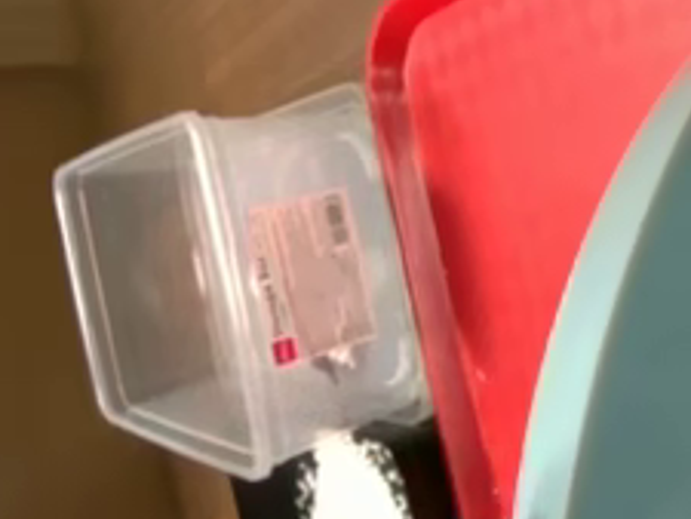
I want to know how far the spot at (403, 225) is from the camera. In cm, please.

50.6 cm.

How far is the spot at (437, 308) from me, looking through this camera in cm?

50.7 cm.

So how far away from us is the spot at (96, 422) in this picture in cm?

102.0 cm.

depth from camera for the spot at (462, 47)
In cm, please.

45.4 cm.

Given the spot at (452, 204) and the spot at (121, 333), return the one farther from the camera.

The spot at (121, 333).

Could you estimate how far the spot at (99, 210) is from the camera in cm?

75.9 cm.

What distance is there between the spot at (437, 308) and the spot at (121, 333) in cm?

32.2 cm.

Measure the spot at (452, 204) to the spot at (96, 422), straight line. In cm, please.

62.9 cm.

